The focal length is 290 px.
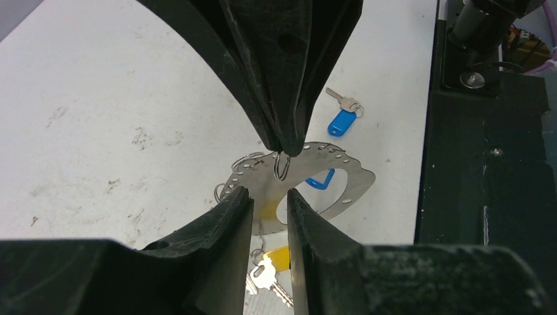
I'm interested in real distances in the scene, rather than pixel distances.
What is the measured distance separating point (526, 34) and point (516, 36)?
0.014 meters

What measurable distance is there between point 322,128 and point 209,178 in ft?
0.504

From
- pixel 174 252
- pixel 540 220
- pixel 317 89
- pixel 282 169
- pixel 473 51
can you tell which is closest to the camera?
pixel 174 252

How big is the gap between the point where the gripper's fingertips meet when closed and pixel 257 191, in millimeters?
20

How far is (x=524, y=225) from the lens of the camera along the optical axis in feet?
0.952

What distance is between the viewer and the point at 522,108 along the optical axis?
1.159 feet

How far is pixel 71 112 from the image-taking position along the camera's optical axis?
1.327 feet

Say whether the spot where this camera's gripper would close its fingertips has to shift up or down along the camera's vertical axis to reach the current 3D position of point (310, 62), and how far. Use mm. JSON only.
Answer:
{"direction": "up", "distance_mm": 56}

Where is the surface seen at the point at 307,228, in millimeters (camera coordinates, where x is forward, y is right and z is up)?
(90, 10, -21)

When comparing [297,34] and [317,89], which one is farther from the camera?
[317,89]

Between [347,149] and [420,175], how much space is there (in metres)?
0.088

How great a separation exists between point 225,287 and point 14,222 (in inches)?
15.27

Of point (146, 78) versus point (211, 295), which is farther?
point (146, 78)

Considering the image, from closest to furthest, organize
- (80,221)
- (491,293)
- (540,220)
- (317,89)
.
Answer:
(491,293)
(317,89)
(540,220)
(80,221)

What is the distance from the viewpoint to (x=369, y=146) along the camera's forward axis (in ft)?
1.137

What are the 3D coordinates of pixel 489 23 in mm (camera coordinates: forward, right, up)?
(352, 266, 173)

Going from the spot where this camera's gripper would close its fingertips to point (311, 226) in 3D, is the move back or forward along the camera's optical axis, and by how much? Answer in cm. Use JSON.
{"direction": "back", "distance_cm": 5.8}

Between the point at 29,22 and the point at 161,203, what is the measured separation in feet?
1.540

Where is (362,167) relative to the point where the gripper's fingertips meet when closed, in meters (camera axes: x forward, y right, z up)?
(0.185, 0.106, 0.010)

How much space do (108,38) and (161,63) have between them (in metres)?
0.127

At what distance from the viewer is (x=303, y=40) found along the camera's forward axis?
8.1 cm

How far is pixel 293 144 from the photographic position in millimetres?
138

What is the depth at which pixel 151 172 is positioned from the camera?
350 mm

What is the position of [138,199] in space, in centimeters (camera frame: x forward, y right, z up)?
(33.4, -16.3, -4.6)

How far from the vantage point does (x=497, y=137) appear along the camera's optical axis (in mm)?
338

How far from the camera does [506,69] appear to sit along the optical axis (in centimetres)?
38.3

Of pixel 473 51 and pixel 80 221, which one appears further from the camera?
pixel 473 51
